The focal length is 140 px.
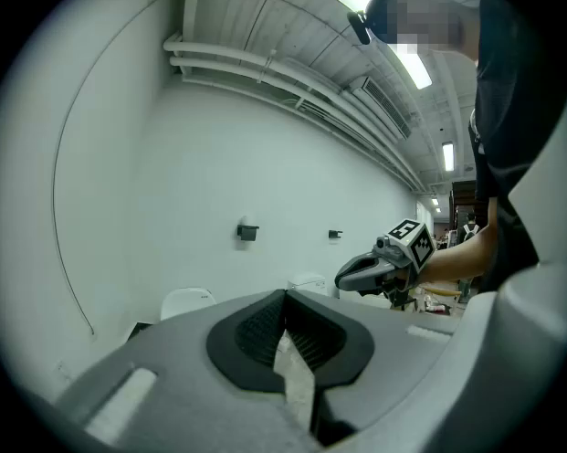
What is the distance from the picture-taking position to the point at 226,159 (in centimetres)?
122.2

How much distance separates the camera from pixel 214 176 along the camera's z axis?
1.179 meters

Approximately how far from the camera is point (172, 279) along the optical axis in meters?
1.020

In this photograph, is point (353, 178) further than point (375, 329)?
Yes

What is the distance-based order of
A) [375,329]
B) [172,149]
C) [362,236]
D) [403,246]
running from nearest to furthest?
[375,329]
[403,246]
[172,149]
[362,236]

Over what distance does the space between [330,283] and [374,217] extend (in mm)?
1603

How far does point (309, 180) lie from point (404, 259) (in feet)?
5.334

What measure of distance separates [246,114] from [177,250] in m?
1.598

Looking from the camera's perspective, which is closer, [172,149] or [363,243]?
[172,149]

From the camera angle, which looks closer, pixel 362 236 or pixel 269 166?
pixel 269 166

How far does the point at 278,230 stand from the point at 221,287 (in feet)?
2.709

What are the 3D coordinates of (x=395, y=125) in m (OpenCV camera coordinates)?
(1.820, -1.633, 1.545)

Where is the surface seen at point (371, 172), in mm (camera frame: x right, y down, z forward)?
(1770, -1096, 2397)

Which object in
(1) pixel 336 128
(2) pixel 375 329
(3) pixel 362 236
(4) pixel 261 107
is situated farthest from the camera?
(3) pixel 362 236

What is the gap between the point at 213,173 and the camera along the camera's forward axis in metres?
1.172

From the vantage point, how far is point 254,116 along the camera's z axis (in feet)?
4.330

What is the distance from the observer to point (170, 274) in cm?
101.3

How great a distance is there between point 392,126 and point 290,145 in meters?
1.802

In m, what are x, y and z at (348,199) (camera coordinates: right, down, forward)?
(1.024, -0.425, 2.035)

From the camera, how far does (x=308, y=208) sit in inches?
66.12

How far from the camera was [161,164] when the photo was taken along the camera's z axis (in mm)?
940

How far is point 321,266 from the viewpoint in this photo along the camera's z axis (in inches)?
70.98

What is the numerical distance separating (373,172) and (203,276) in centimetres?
335.0
